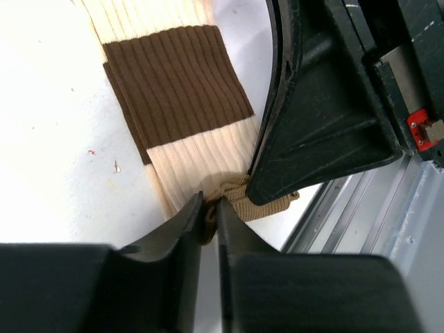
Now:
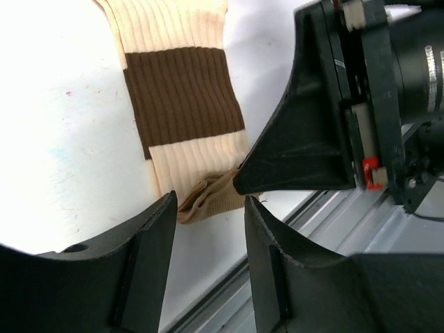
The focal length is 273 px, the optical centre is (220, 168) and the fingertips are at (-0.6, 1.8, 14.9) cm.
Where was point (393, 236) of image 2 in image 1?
[429, 200]
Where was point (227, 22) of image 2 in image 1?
out of view
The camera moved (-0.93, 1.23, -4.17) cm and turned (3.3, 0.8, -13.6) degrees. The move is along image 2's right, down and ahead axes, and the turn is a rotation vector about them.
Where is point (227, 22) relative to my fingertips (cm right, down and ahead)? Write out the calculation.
In image 1: out of view, so can't triangulate
Depth ≈ 23.3 cm
Right of the camera ≈ 0.5 cm
Down from the camera ≈ -12.6 cm
Offset = (right, down, depth) - fingertips = (0.5, -12.6, 23.3) - (-0.6, 1.8, 14.9) = (1.1, -14.4, 8.4) cm
If I closed now, would that point be between the fingertips? no
